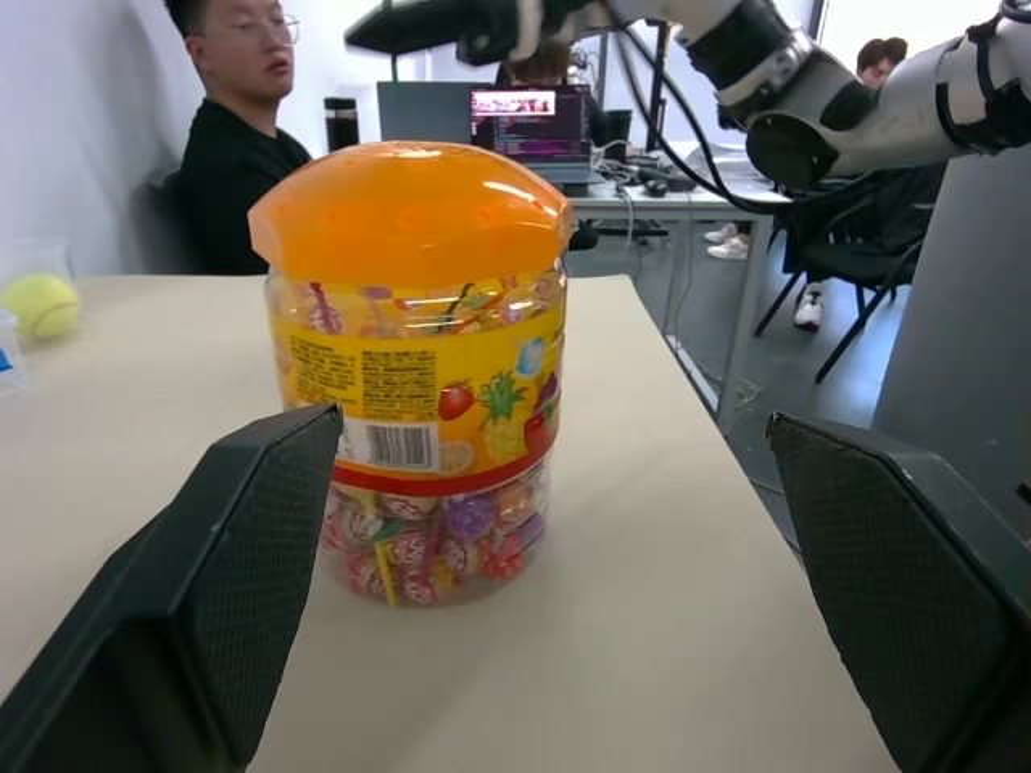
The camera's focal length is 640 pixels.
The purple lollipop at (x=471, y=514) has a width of 2.0 centimeters.
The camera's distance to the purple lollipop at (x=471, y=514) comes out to 25.9 centimeters.
